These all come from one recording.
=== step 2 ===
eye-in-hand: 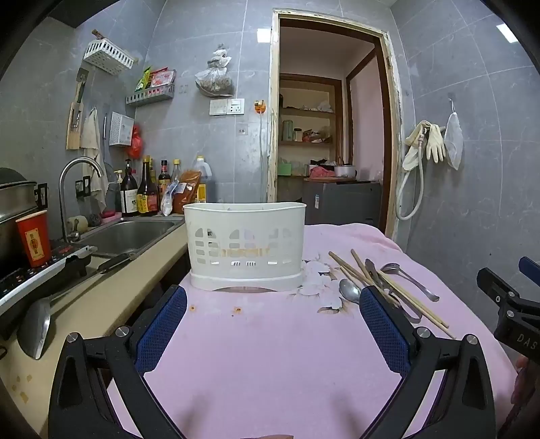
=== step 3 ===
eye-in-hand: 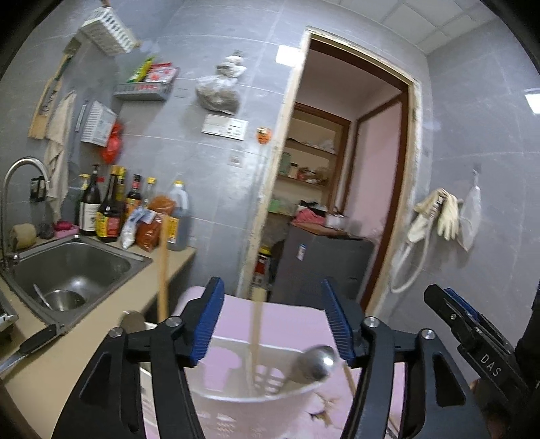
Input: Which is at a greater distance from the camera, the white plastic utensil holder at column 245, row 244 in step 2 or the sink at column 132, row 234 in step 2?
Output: the sink
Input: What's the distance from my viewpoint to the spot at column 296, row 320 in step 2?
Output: 0.240 metres
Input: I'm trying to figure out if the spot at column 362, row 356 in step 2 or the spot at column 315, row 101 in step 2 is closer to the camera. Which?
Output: the spot at column 362, row 356 in step 2
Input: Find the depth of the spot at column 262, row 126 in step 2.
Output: 0.900 metres
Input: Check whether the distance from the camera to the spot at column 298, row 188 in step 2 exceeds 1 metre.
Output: yes
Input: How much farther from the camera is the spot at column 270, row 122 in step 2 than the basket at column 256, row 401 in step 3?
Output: 0.790 metres
